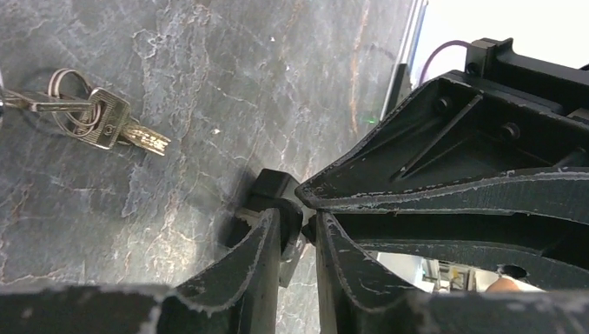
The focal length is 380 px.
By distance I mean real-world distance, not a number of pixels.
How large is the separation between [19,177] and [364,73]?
1.046ft

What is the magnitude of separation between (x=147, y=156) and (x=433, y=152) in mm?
110

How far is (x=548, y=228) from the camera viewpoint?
134 mm

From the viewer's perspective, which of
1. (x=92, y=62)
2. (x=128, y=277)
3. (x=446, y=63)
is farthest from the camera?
(x=446, y=63)

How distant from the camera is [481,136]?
0.14 meters

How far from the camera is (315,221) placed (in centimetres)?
15.3

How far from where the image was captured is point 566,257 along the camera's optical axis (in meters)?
0.13

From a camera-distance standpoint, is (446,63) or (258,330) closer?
(258,330)

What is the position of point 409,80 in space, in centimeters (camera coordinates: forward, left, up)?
(52.5, -16.2, 12.2)

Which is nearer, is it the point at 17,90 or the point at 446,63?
the point at 17,90

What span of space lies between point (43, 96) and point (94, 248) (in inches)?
2.14

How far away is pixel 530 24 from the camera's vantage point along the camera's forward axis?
617 millimetres

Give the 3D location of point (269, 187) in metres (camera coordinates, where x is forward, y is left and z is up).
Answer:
(0.200, 0.013, -0.011)

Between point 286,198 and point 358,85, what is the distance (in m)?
0.20

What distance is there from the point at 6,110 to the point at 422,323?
0.391ft

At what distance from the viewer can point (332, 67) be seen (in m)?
0.30

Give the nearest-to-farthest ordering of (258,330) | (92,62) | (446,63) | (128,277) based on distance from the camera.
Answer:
1. (258,330)
2. (92,62)
3. (128,277)
4. (446,63)

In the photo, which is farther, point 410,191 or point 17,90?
point 410,191

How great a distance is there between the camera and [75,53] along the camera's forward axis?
120 mm

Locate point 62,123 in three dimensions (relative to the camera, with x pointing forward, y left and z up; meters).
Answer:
(0.116, 0.072, 0.013)

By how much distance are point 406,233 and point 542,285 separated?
52 mm

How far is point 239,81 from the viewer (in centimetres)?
19.6

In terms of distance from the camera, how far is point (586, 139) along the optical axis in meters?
0.12
